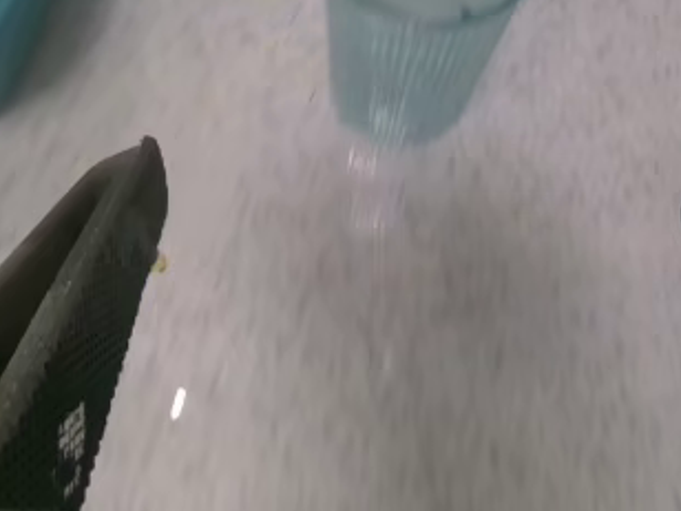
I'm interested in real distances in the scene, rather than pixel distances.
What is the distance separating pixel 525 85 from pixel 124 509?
27.9 cm

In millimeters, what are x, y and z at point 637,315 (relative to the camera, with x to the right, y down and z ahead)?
(140, 28, 335)

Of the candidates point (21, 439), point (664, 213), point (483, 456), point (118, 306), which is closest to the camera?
point (21, 439)

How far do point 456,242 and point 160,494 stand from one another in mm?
171

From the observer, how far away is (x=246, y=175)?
0.352 m

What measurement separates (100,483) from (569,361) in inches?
8.21

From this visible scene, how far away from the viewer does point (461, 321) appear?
0.331 metres

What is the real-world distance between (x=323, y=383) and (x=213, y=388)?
0.157 ft

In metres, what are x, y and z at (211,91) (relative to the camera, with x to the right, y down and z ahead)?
(-0.066, -0.084, 0.367)

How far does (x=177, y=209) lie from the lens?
1.130 ft

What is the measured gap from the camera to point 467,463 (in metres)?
0.310

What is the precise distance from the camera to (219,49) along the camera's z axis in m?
0.376

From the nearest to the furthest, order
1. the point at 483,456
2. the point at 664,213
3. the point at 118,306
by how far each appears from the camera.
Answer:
the point at 118,306
the point at 483,456
the point at 664,213

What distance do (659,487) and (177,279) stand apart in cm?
23.1

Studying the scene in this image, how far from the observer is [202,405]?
315 millimetres

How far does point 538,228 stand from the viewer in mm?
348

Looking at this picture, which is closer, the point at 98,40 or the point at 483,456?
the point at 483,456

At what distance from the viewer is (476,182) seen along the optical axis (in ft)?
1.166

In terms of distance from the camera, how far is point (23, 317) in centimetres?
8.8

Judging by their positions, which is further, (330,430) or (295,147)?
(295,147)

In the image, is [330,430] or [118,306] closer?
[118,306]

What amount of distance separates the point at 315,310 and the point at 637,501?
161 mm

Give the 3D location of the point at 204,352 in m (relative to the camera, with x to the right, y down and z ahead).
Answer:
(-0.060, 0.042, 0.322)
